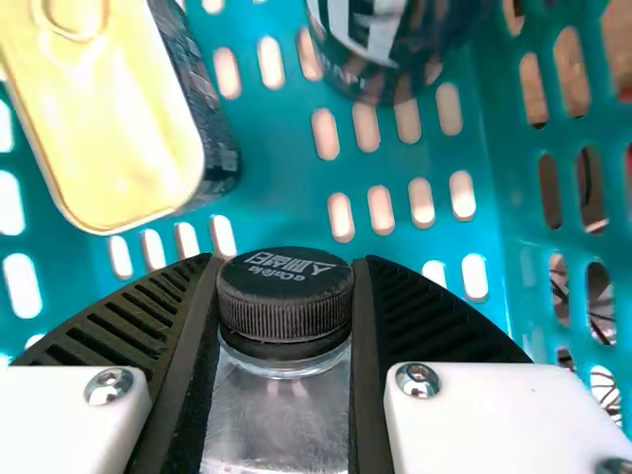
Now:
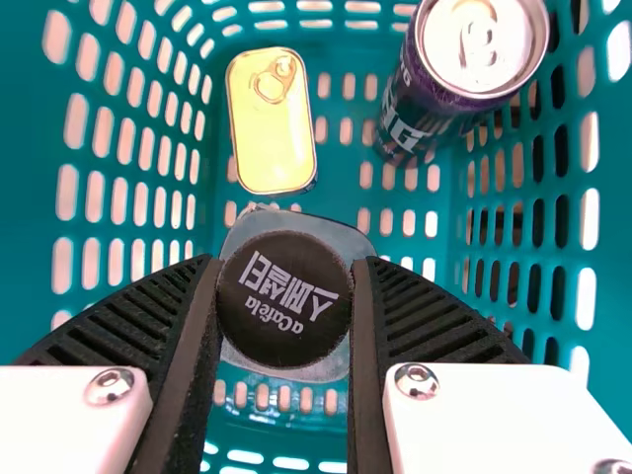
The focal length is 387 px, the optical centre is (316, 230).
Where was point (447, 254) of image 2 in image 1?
[503, 240]
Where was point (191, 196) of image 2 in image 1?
[18, 256]
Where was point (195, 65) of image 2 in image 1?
out of view
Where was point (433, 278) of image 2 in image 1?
[484, 288]
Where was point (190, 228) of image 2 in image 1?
[32, 314]
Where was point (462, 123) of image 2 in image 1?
out of view
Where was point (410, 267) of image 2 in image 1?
[440, 277]
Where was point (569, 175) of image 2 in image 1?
out of view
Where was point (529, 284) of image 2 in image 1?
out of view
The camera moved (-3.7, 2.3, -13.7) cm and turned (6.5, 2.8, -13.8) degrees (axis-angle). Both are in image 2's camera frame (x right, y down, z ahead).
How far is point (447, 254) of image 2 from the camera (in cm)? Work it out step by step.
Same point in image 1: (503, 240)
Lens distortion: small
With the camera's turn undone = (503, 240) rotated by (-6.5, -2.8, 13.8) degrees = (470, 325)
Shift in y = 325 − 254 = 71 px
Pixels from centre = 325 − 230 = 95 px
Depth = (focal length × move down − pixels from centre × move ahead) ÷ shift = (387 × 2.3 − 95 × (-13.7)) ÷ 71 = (890.1 − (-1301.5)) ÷ 71 = 2191.6 ÷ 71 = 30.9 cm
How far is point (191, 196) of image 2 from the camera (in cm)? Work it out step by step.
Same point in image 1: (18, 256)
Lens distortion: small
With the camera's turn undone = (18, 256) rotated by (-6.5, -2.8, 13.8) degrees = (-17, 224)
Shift in x = -17 − 191 = -208 px
Pixels from centre = -17 − 316 = -333 px
Depth = (focal length × move right − pixels from centre × move ahead) ÷ shift = (387 × (-3.7) − (-333) × (-13.7)) ÷ (-208) = (-1431.9 − 4562.1) ÷ (-208) = -5994 ÷ (-208) = 28.8 cm
